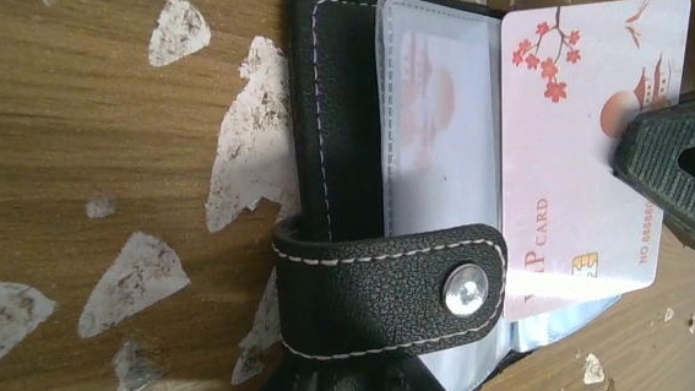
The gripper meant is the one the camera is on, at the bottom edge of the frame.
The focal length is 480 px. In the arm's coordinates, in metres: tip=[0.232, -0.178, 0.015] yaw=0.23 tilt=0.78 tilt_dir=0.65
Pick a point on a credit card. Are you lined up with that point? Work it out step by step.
Credit card: pixel (569, 141)
Where the gripper would land, going straight down: (322, 365)
Error right in the picture ≈ 0.069 m
Error up in the picture ≈ 0.045 m
Picture right, in the arm's axes = (cos(yaw), sin(yaw)) = (cos(0.23), sin(0.23)) = (0.974, 0.228)
Picture up, in the arm's axes = (-sin(yaw), cos(yaw)) = (-0.228, 0.974)
Move = error right · picture right + error up · picture up = 0.069 · (0.974, 0.228) + 0.045 · (-0.228, 0.974) = (0.057, 0.060) m
Goal = tip + move = (0.232, -0.178) + (0.057, 0.060) = (0.289, -0.118) m
Distance to move = √(0.057² + 0.060²) = 0.083 m
Lined up (within 0.02 m)? 0.083 ≥ 0.02, so no
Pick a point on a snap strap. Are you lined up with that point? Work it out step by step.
Snap strap: pixel (385, 298)
Where the gripper would land, going straight down: (322, 365)
Error right in the picture ≈ -0.006 m (measured in the arm's xy plane; from this camera angle, the point appears right of the landing spot)
Error up in the picture ≈ 0.022 m
Picture right, in the arm's axes = (cos(yaw), sin(yaw)) = (cos(0.23), sin(0.23)) = (0.974, 0.228)
Picture up, in the arm's axes = (-sin(yaw), cos(yaw)) = (-0.228, 0.974)
Move = error right · picture right + error up · picture up = -0.006 · (0.974, 0.228) + 0.022 · (-0.228, 0.974) = (-0.011, 0.020) m
Goal = tip + move = (0.232, -0.178) + (-0.011, 0.020) = (0.221, -0.158) m
Distance to move = √((-0.011)² + 0.020²) = 0.023 m
Lined up (within 0.02 m)? 0.023 ≥ 0.02, so no
